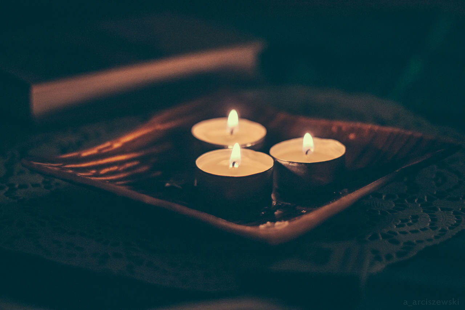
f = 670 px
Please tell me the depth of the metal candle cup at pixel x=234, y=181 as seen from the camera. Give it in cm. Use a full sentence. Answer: The estimated depth of the metal candle cup at pixel x=234, y=181 from the camera is 32.5 cm.
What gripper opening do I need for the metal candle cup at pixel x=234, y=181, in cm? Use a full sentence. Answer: The span of the metal candle cup at pixel x=234, y=181 from edge to edge is 3.7 cm.
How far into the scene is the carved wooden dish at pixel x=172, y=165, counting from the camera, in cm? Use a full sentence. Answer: From where the picture was taken, the carved wooden dish at pixel x=172, y=165 is about 38.7 cm away.
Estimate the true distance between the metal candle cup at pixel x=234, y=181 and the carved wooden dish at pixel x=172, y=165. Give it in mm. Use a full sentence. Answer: A string stretched from the metal candle cup at pixel x=234, y=181 to the carved wooden dish at pixel x=172, y=165 would measure 71 mm.
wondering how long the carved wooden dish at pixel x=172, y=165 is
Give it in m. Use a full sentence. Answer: The real-world length of the carved wooden dish at pixel x=172, y=165 comes to approximately 0.240 m.
